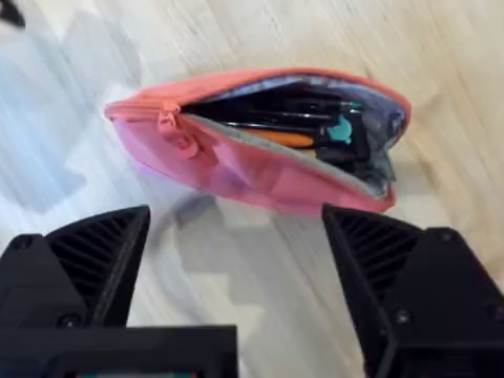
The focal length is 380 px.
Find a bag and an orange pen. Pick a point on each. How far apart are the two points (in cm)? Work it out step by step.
Bag: pixel (257, 158), depth ≈ 27.3 cm
Orange pen: pixel (285, 137), depth ≈ 29.7 cm
Offset in the image plane ≈ 2.9 cm
Depth offset = 29.7 - 27.3 = 2.4 cm
Distance = sqrt(offset in the image plane^2 + depth offset^2) = sqrt(2.9^2 + 2.4^2) = 3.8 cm
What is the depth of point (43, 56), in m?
0.358
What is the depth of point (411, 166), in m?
0.334
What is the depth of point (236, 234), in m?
0.354
